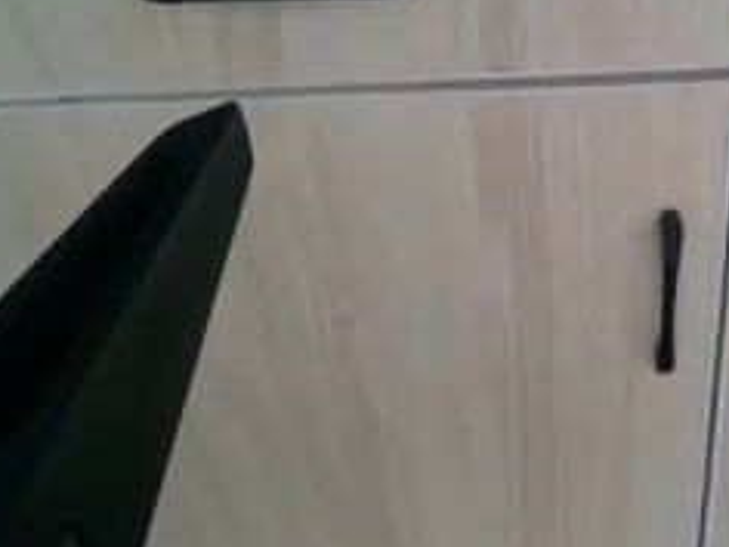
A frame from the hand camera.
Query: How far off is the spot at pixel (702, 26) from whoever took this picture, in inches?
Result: The depth is 15 inches.
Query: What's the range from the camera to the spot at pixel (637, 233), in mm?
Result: Roughly 477 millimeters.
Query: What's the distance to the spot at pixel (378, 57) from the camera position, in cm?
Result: Close to 42 centimeters.
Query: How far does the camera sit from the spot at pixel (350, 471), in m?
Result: Estimated at 0.65 meters.
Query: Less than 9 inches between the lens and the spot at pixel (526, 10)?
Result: no
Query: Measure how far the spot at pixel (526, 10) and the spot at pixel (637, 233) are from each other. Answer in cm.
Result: The distance is about 14 centimeters.
